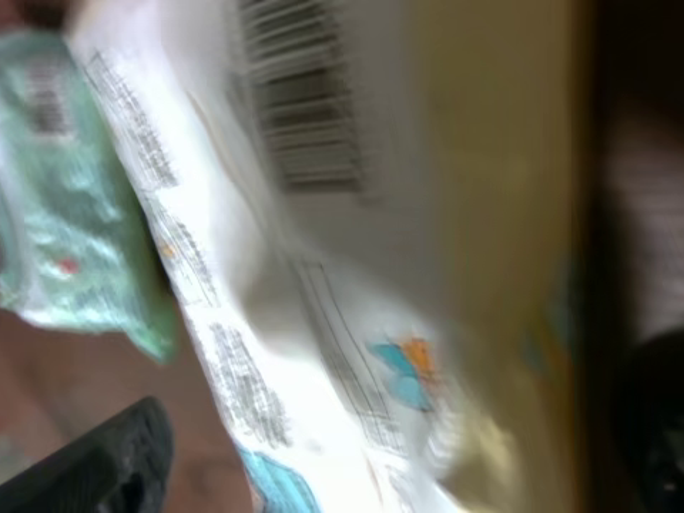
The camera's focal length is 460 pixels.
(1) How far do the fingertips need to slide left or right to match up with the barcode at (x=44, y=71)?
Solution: left: 11.0 cm
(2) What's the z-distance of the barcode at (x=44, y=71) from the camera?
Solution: 14.7 cm
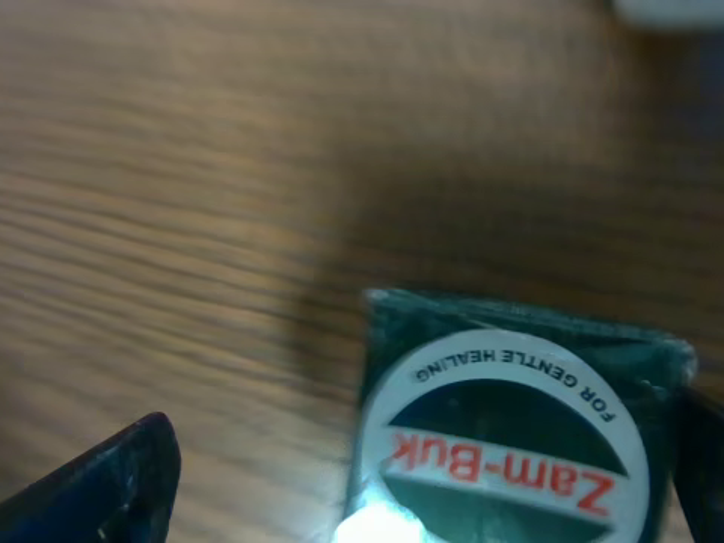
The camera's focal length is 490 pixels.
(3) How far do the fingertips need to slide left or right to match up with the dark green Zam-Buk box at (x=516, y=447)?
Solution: right: 2.0 cm
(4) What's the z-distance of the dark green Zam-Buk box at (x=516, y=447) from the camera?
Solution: 8.7 cm
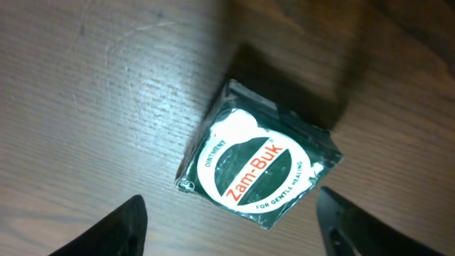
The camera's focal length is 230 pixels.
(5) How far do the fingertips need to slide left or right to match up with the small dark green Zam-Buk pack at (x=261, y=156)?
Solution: right: 1.6 cm
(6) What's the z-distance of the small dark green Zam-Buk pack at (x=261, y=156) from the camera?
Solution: 10.4 cm
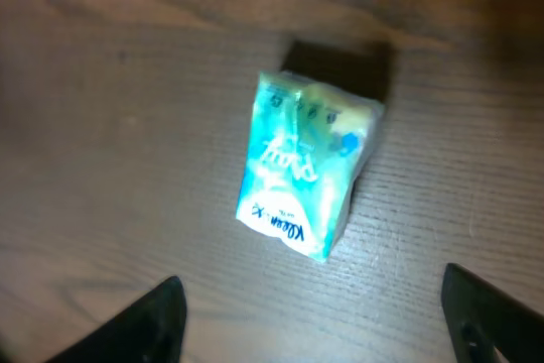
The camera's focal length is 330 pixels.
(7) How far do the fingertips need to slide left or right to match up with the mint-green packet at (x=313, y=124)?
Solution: right: 0.3 cm
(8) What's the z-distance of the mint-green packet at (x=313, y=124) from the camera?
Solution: 12.5 cm
